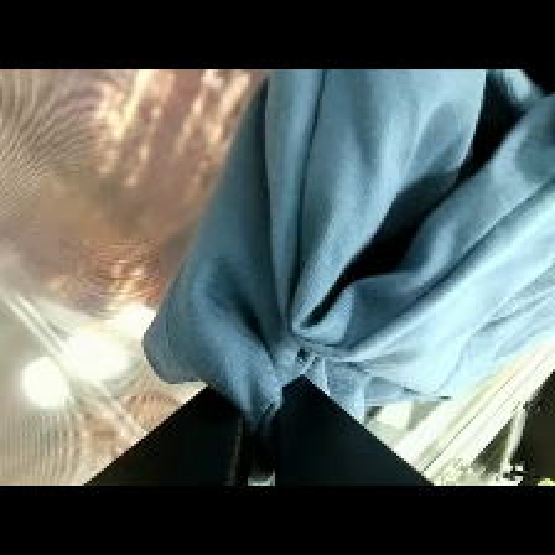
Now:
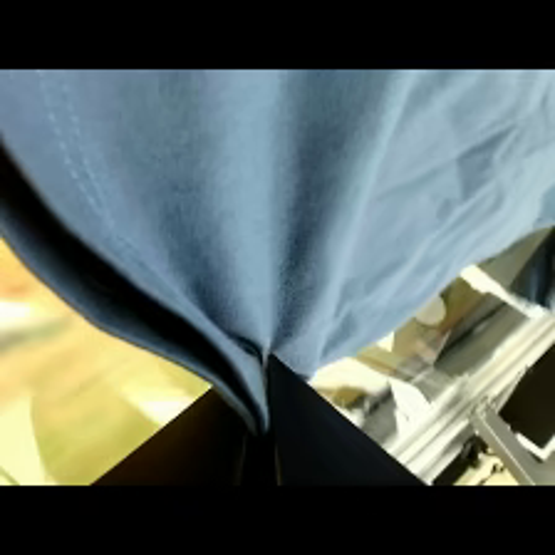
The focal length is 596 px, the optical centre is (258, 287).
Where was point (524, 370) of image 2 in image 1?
[520, 408]
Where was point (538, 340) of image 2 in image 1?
[536, 367]
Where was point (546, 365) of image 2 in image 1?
[551, 396]
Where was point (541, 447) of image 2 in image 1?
out of view
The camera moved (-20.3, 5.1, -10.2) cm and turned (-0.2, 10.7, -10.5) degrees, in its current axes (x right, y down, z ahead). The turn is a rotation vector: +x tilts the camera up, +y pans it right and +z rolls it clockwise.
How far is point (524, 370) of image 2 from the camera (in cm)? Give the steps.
In image 1: (520, 408)
Lens distortion: small
With the camera's turn undone = (520, 408) rotated by (0.2, -10.7, 10.5) degrees = (372, 432)
Parallax in x = 372 - 524 = -152 px
Pixels from centre = 372 - 258 = 114 px
Depth = (focal length × move right - pixels from centre × move ahead) / parallax = (596 × (-20.3) - 114 × (-10.2)) / (-152) = (-12098.8 - (-1162.8)) / (-152) = -10936 / (-152) = 71.9 cm
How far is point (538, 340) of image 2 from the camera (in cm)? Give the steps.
In image 1: (536, 367)
Lens distortion: small
With the camera's turn undone = (536, 367) rotated by (0.2, -10.7, 10.5) degrees = (393, 396)
Parallax in x = 393 - 538 = -145 px
Pixels from centre = 393 - 258 = 135 px
Depth = (focal length × move right - pixels from centre × move ahead) / parallax = (596 × (-20.3) - 135 × (-10.2)) / (-145) = (-12098.8 - (-1377)) / (-145) = -10721.8 / (-145) = 73.9 cm
